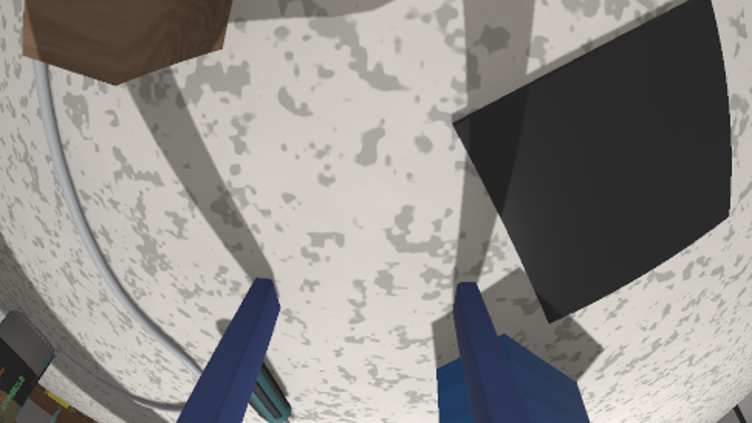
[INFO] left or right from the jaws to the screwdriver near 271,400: Left.
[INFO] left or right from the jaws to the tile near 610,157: Right.
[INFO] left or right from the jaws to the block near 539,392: Right.
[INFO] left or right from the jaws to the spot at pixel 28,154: Left.
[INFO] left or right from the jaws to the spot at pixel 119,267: Left.
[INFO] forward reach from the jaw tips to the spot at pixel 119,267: 0.6 cm.
